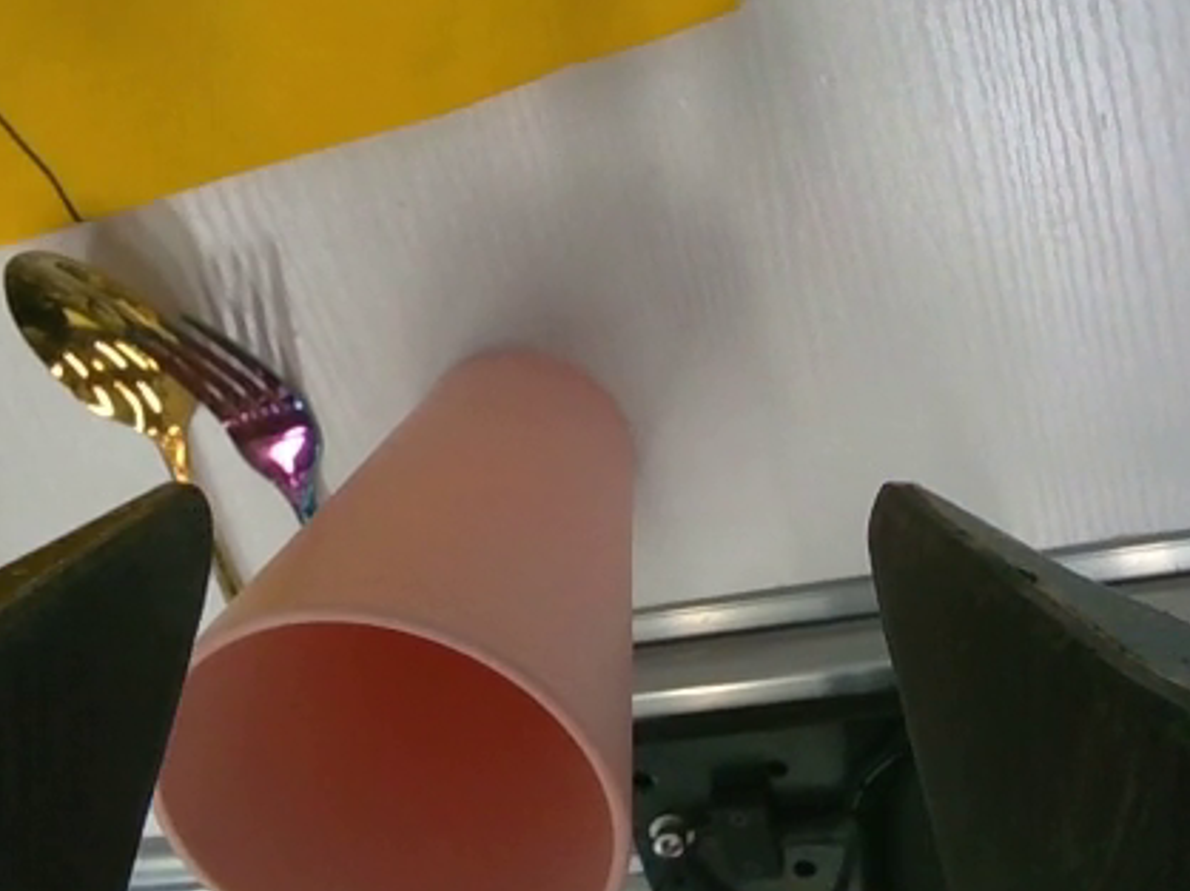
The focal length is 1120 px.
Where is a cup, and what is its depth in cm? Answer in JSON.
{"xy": [425, 721], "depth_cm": 24.3}
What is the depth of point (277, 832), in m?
0.214
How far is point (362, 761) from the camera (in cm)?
23.1
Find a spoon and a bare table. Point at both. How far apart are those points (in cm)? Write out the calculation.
Spoon: at (95, 345), depth ~ 28.9 cm
Bare table: at (1020, 81), depth ~ 24.6 cm
Difference across the image ~ 23.1 cm
Depth difference = 28.9 - 24.6 = 4.3 cm
Straight-line distance = sqrt(difference across the image**2 + depth difference**2) = sqrt(23.1**2 + 4.3**2) = 23.5 cm
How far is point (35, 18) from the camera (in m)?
0.276
